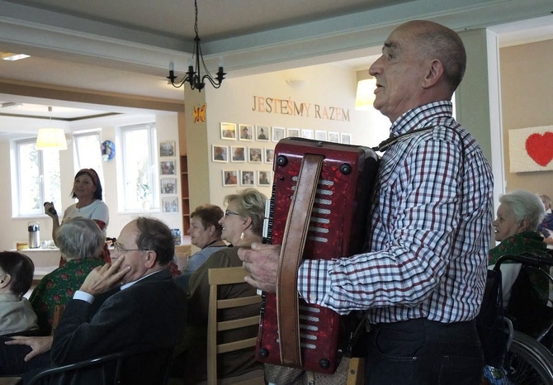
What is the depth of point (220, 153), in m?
7.750
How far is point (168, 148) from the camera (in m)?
11.836
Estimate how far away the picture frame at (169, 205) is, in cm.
1186.3
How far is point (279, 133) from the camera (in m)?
8.680
